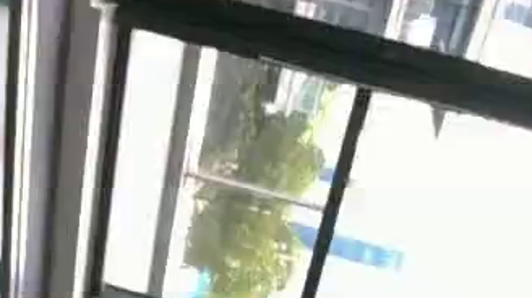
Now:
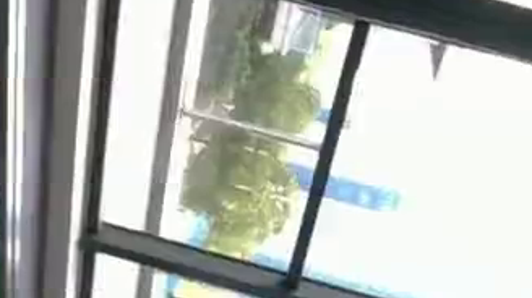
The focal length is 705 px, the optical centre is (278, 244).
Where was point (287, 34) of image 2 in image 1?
[291, 96]
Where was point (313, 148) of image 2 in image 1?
[317, 208]
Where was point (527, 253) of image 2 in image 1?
out of view
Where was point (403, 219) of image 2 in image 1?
[408, 279]
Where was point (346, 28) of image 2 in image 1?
[348, 90]
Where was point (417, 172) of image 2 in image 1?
[420, 233]
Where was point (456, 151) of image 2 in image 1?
[458, 212]
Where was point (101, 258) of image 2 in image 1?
out of view
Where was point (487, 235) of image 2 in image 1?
[490, 296]
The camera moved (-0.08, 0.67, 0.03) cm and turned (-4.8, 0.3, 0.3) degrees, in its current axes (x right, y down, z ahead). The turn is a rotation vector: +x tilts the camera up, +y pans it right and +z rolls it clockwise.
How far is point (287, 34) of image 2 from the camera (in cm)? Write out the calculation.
Same point in image 1: (291, 96)
Lens distortion: small
Without the rotation = (291, 96) rotated by (4.8, -0.3, -0.3) degrees = (287, 33)
Shift in y = 33 − 34 = -1 px, too small to triangulate
Depth by eye ≈ 277.6 cm
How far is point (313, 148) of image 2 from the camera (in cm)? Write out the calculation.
Same point in image 1: (317, 208)
Lens distortion: small
Without the rotation = (317, 208) rotated by (4.8, -0.3, -0.3) degrees = (313, 148)
Shift in x = 313 − 313 = 0 px, too small to triangulate
Depth by eye ≈ 296.2 cm
